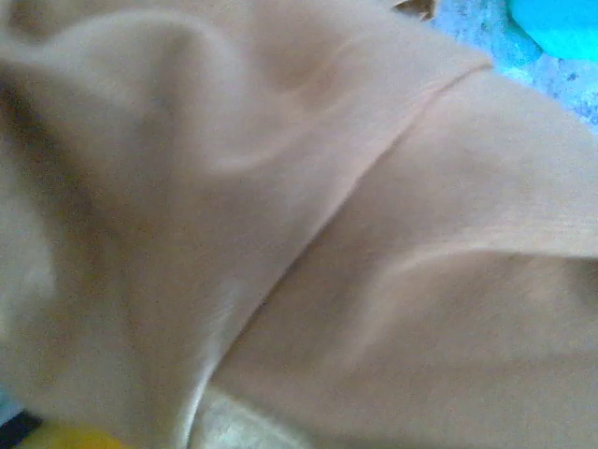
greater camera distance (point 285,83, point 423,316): point 285,83
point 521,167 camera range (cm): 8.2
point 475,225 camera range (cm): 7.6
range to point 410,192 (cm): 7.9
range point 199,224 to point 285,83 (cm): 4.4
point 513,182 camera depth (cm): 8.0
